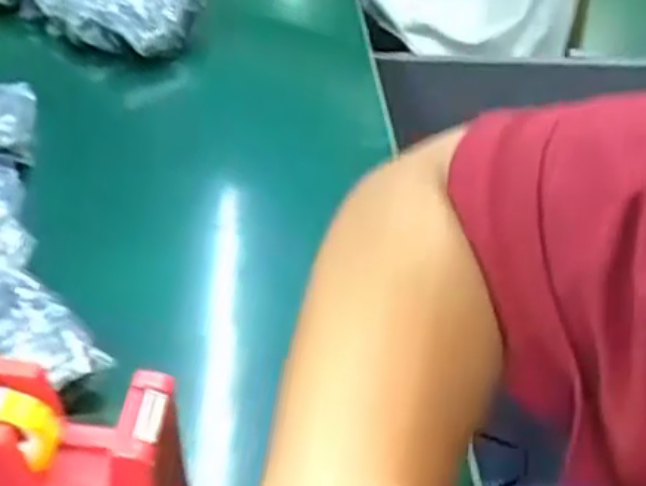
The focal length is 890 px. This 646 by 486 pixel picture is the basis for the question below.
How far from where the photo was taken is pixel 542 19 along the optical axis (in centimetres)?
110.7

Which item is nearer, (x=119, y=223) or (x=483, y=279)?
(x=483, y=279)

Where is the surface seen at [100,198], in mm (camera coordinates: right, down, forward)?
(-401, -81, 1589)

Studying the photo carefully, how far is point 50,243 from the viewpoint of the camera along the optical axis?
168.5 centimetres

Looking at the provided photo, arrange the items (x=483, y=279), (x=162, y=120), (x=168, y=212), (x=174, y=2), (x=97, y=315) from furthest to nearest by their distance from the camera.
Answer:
(x=97, y=315)
(x=168, y=212)
(x=162, y=120)
(x=174, y=2)
(x=483, y=279)

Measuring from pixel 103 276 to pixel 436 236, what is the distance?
1501mm

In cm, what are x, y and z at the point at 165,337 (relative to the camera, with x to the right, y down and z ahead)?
(-33.6, 20.3, 188.3)

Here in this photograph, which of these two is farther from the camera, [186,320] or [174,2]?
[186,320]

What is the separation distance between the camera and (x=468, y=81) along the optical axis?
106.2 centimetres

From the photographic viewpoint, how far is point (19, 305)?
18.51 inches

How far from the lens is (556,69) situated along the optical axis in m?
1.032

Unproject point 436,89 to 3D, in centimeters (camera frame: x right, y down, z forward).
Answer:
(13.7, -18.6, 108.4)

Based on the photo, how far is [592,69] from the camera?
3.420ft

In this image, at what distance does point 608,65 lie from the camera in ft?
3.389

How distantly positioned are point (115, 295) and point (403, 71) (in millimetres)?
947

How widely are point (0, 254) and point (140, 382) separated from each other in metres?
0.191

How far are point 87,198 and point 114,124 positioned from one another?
0.232 meters

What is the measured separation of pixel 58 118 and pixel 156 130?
0.160 m

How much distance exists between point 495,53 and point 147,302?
1045 mm

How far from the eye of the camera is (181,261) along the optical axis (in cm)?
172.6

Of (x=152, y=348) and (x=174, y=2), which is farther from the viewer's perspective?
(x=152, y=348)

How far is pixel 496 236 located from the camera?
0.311 meters

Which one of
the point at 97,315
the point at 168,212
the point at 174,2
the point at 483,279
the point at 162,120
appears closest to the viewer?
the point at 483,279
